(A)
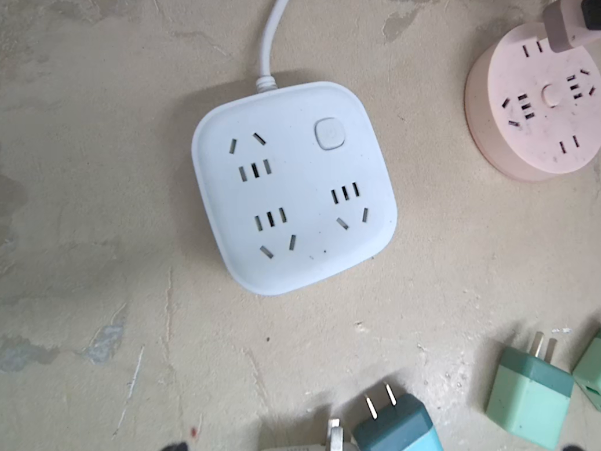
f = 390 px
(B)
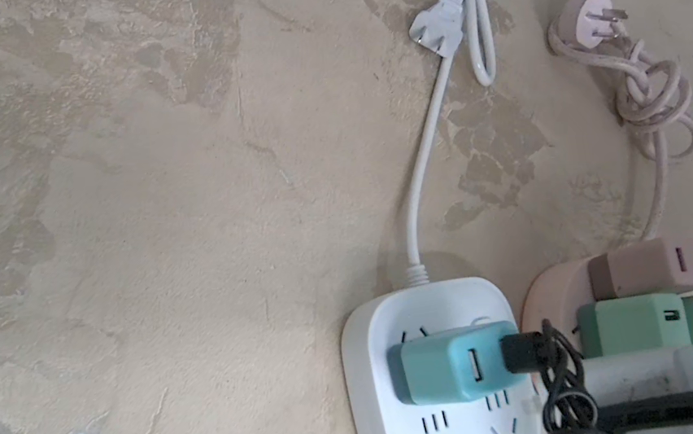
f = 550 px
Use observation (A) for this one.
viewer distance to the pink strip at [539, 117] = 23 cm.
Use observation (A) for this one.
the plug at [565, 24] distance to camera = 19 cm.
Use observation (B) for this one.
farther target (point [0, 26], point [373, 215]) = Point [373, 215].
